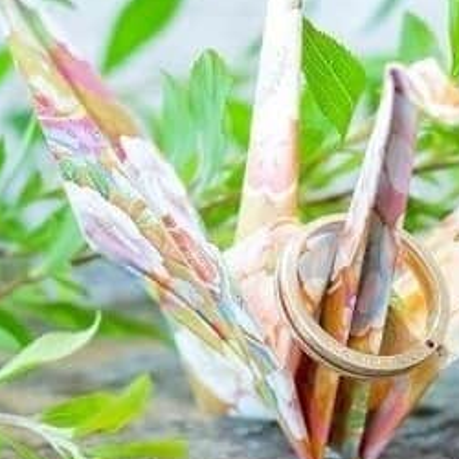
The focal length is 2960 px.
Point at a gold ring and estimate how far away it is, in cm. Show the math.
Position in the image: (333, 344)
Edges: (276, 278), (443, 338)
Span in pixels = sqrt((443 - 276)^2 + (338 - 278)^2) = 177 px
Real span ≈ 2.3 cm
Depth = focal length * real span / span in pixels = 2960 * 2.3 / 177 = 38.5 cm
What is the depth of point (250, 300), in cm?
40.1
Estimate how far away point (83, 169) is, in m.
0.394
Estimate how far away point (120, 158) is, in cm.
39.1
